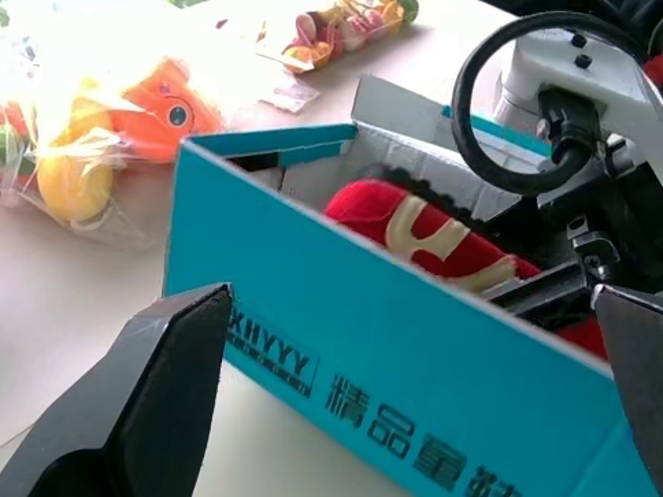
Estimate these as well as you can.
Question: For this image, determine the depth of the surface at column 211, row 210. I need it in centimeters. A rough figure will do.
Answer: Its depth is about 20cm.

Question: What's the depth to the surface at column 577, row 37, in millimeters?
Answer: Looks like 185mm.

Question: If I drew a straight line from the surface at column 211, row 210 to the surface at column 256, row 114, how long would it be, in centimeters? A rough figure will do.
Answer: About 30cm, straight-line.

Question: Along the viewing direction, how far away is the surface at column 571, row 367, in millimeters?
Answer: Roughly 140mm.

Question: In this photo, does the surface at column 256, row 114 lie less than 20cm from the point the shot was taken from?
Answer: No.

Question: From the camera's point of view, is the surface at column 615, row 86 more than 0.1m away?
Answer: Yes.

